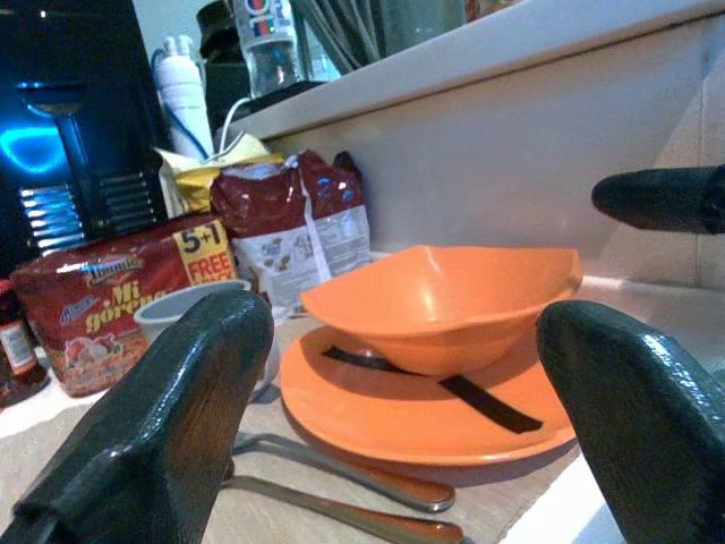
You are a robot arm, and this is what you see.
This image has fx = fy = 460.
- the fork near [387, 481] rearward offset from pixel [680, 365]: 16 centimeters
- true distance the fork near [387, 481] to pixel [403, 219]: 32 centimeters
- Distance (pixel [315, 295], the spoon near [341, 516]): 16 centimeters
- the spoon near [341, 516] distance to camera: 21 centimeters
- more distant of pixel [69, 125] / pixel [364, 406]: Pixel [69, 125]
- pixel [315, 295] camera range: 34 centimeters
